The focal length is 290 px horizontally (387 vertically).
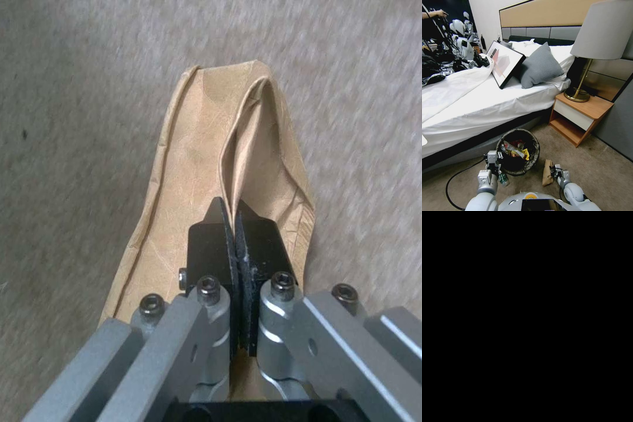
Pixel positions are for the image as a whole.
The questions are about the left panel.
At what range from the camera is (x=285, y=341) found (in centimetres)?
8.9

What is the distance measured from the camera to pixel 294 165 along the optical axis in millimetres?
145

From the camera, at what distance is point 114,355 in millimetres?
71

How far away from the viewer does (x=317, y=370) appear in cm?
7.6

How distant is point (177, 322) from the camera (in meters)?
0.08

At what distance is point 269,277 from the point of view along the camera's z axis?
98mm

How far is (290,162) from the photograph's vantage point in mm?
144
